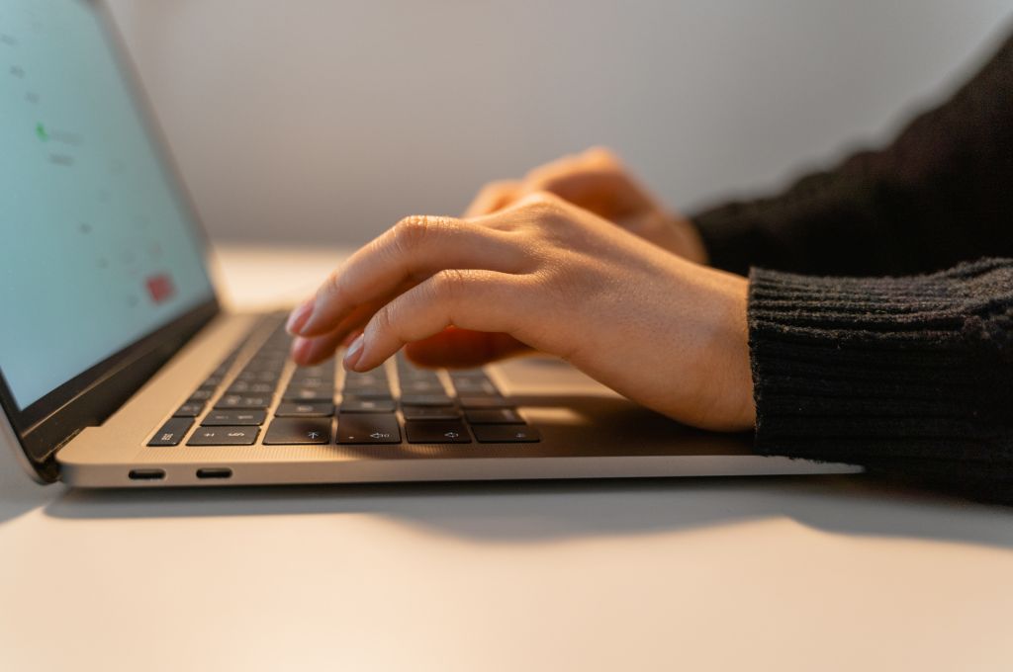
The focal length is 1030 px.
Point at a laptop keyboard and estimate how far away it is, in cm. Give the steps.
Pixel: (354, 407)
Opposite edges: (181, 404), (537, 431)
Size in pixels = √((537 − 181)² + (431 − 404)²) = 357 px
True size ≈ 10.1 cm
Distance from the camera = focal length × true size ÷ size in pixels = 1030 × 10.1 ÷ 357 = 29.1 cm
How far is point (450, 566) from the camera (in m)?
0.229
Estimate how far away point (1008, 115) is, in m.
0.399
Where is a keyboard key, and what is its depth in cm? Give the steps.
Pixel: (224, 436)
Opposite edges: (186, 442), (259, 432)
Size in pixels = √((259 − 186)² + (442 − 432)²) = 74 px
True size ≈ 1.9 cm
Distance from the camera = focal length × true size ÷ size in pixels = 1030 × 1.9 ÷ 74 = 26.4 cm
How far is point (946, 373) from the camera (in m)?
0.274
